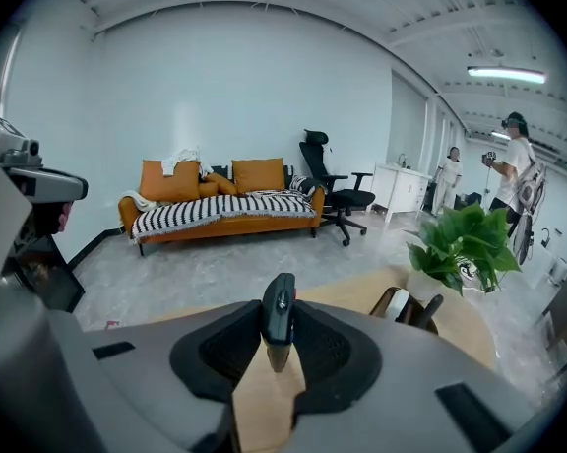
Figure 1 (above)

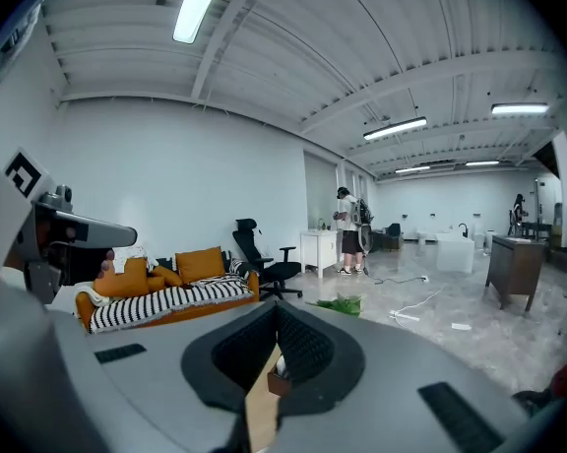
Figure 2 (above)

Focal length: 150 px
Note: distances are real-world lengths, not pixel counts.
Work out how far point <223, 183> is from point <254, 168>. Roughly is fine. 0.6 metres
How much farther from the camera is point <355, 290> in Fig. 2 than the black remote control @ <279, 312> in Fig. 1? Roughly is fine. 1.9 metres
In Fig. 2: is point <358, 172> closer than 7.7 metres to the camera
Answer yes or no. Yes
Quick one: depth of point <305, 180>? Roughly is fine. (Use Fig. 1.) 1.4 metres
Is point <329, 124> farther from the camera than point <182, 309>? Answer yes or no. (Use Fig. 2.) Yes
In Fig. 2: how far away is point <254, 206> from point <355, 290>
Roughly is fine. 1.9 metres
